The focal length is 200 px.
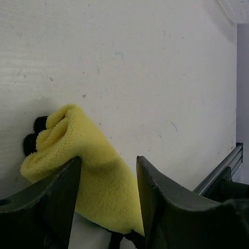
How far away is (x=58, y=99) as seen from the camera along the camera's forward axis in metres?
0.16

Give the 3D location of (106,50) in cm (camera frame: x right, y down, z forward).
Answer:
(-1.7, -7.2, 19.6)

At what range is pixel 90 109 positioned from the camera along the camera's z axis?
0.18m

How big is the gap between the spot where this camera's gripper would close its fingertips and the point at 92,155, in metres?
0.01

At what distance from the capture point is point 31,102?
0.462 feet

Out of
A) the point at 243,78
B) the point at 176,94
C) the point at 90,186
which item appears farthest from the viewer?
the point at 243,78

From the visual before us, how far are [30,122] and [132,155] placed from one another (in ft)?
0.41

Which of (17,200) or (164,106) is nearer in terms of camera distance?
(17,200)

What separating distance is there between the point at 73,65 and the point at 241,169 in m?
0.73

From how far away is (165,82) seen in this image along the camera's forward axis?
0.940 ft

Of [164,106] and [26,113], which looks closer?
[26,113]

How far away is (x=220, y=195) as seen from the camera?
473mm

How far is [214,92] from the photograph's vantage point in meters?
0.46

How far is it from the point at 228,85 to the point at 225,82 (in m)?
0.03

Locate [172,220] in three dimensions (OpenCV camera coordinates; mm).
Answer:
(14, 27, 57)

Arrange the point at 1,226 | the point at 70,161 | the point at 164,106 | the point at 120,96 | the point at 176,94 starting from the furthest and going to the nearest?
the point at 176,94 > the point at 164,106 > the point at 120,96 > the point at 70,161 > the point at 1,226

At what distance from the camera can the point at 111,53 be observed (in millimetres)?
202

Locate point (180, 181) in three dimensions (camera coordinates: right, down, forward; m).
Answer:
(0.093, 0.096, 0.339)

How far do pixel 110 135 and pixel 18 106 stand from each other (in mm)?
94

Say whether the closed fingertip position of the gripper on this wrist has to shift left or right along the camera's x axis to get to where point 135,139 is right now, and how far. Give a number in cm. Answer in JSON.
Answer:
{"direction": "right", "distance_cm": 2.4}

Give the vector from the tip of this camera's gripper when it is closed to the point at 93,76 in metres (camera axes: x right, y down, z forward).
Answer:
(-0.016, -0.069, 0.037)

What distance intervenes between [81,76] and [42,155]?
0.08 metres

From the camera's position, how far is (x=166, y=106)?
29.3 cm

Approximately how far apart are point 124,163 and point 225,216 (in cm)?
13.2

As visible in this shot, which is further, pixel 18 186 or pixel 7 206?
pixel 18 186

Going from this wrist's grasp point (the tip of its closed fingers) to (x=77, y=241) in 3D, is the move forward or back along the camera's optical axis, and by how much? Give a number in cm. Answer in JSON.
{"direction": "forward", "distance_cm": 2.8}

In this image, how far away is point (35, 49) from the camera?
0.14 m
